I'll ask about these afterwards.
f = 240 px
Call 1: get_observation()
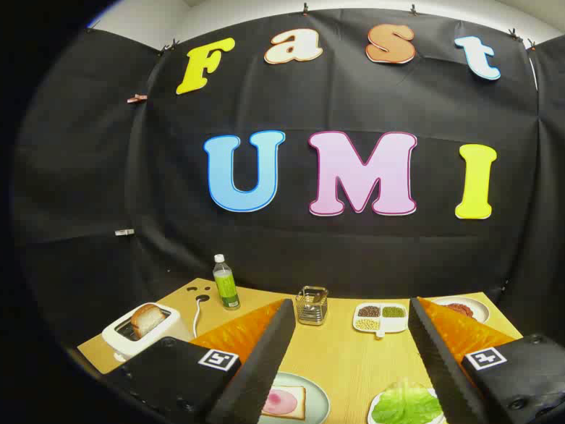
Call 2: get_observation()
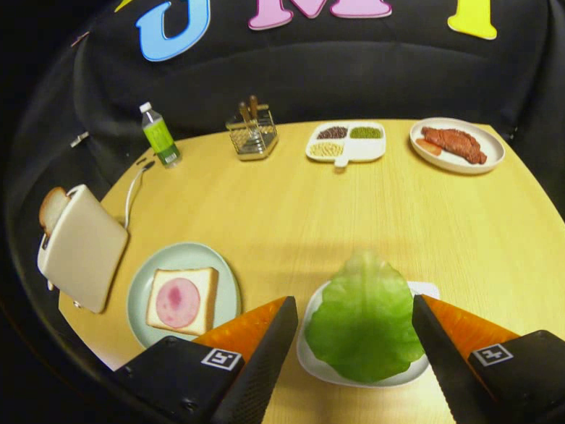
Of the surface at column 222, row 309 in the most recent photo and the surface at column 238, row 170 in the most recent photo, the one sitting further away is the surface at column 238, row 170 in the most recent photo.
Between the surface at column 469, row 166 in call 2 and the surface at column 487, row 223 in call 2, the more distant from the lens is the surface at column 469, row 166 in call 2.
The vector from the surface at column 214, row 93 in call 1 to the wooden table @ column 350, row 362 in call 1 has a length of 46.9 inches.
